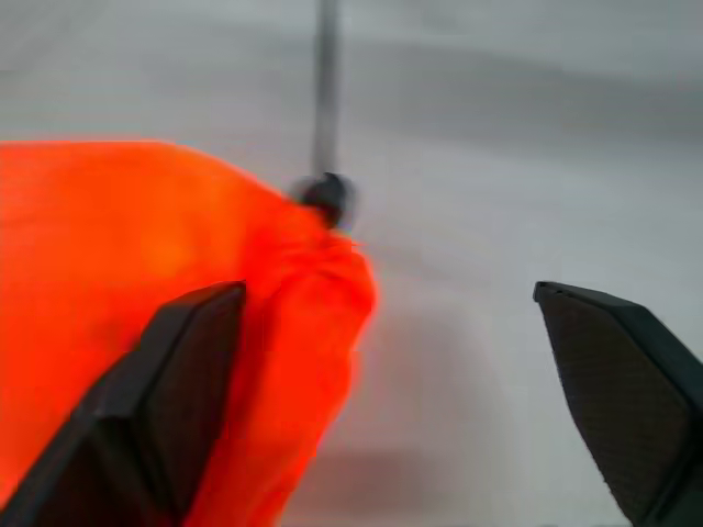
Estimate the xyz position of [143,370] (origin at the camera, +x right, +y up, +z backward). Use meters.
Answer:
(-0.030, -0.015, -0.062)

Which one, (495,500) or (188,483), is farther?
(495,500)

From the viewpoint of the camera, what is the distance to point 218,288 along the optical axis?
89mm

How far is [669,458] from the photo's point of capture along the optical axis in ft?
0.199

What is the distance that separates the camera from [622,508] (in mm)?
71

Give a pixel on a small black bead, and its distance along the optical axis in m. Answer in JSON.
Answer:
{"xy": [326, 195], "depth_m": 0.156}

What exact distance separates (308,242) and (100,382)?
0.198 ft

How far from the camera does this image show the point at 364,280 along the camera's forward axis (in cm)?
11.1

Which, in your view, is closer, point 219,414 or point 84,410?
point 84,410

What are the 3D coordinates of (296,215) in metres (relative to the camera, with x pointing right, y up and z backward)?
(-0.015, 0.013, -0.117)

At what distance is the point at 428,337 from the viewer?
11.2cm

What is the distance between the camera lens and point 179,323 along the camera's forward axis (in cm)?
7.1

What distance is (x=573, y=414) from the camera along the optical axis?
8.6 cm

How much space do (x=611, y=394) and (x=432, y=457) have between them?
3.9 centimetres

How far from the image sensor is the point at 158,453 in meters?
0.061

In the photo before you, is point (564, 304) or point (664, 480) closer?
point (664, 480)
